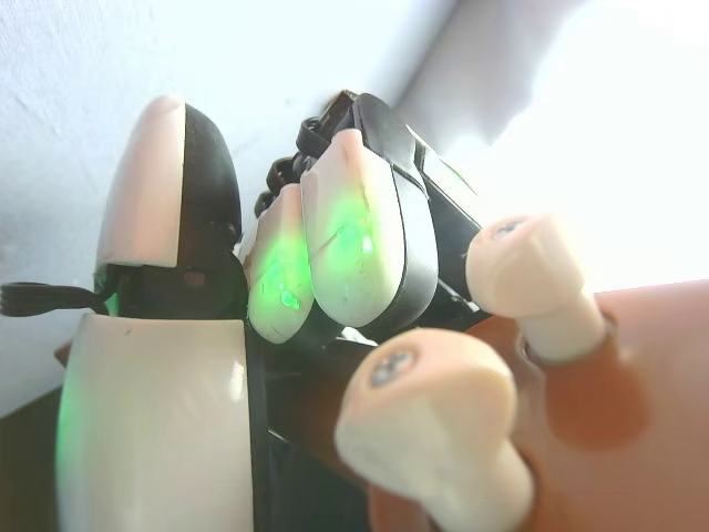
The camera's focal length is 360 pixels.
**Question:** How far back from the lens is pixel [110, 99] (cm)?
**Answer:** 21.1

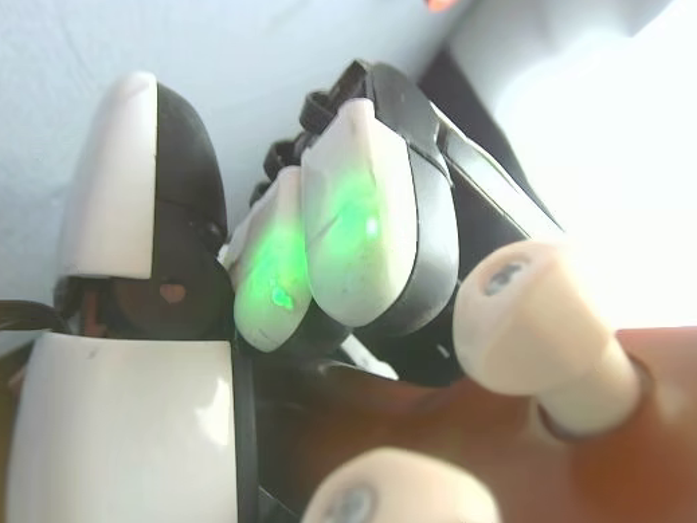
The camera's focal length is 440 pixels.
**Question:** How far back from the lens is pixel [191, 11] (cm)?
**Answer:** 24.8

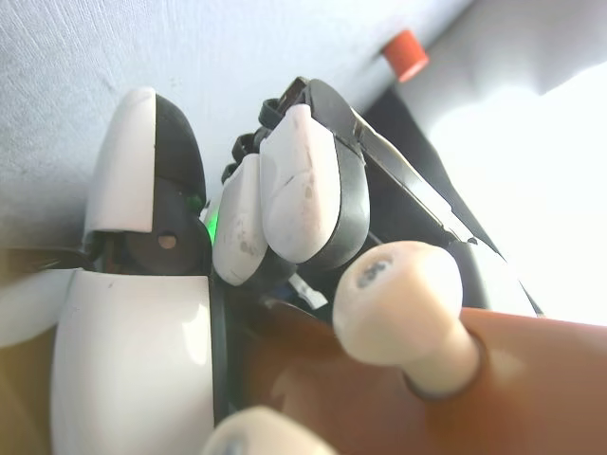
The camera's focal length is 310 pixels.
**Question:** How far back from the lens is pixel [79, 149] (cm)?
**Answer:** 14.7

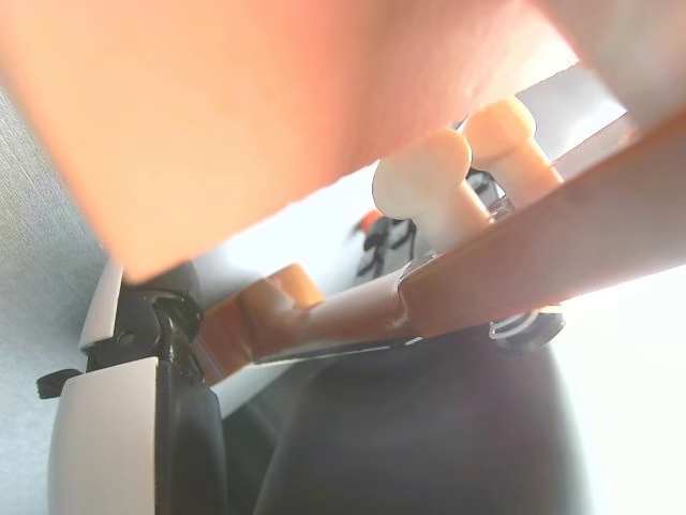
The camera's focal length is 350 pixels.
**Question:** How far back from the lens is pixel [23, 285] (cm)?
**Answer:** 14.2

